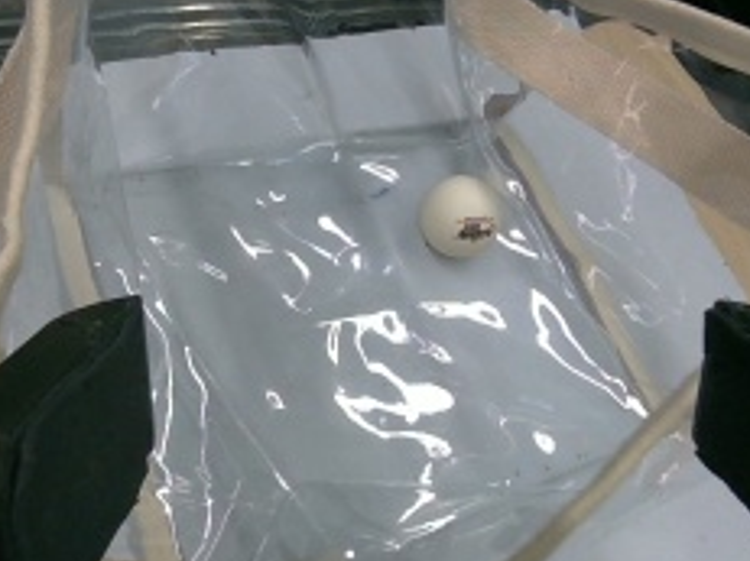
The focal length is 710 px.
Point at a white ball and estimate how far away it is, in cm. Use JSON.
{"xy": [459, 209], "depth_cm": 33.6}
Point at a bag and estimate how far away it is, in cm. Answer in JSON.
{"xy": [420, 400], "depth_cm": 32.0}
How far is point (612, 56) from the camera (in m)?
0.247
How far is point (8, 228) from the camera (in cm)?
12.3
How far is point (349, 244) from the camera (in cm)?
34.9
